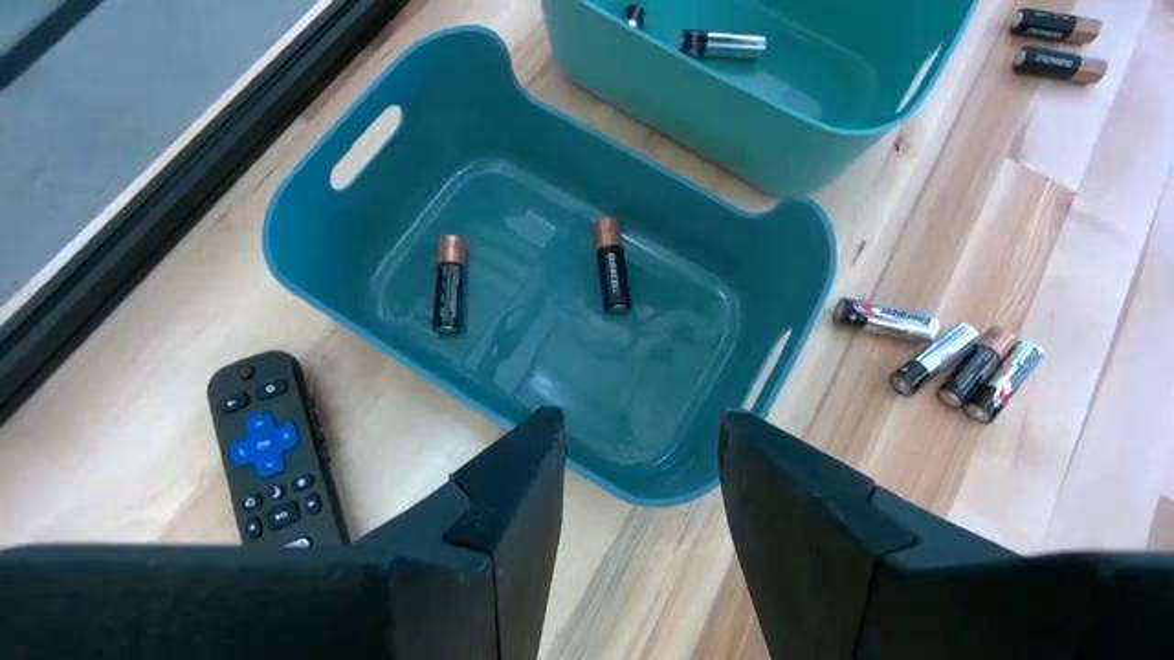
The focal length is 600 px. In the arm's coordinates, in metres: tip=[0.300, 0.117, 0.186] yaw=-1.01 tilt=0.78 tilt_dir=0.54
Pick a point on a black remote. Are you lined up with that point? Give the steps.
Black remote: pixel (270, 446)
Spot straight below the gripper: (611, 540)
Gap right in the picture ≈ -0.147 m
Gap up in the picture ≈ 0.036 m
Picture right, in the arm's axes = (cos(yaw), sin(yaw)) = (cos(-1.01), sin(-1.01)) = (0.532, -0.847)
Picture up, in the arm's axes = (-sin(yaw), cos(yaw)) = (0.847, 0.532)
Move = gap right × picture right + gap up × picture up = -0.147 × (0.532, -0.847) + 0.036 × (0.847, 0.532) = (-0.048, 0.144) m
New position = tip + move = (0.300, 0.117) + (-0.048, 0.144) = (0.252, 0.261) m
Length of the move = √((-0.048)² + 0.144²) = 0.152 m
Lined up (within 0.02 m)? 0.152 ≥ 0.02, so no
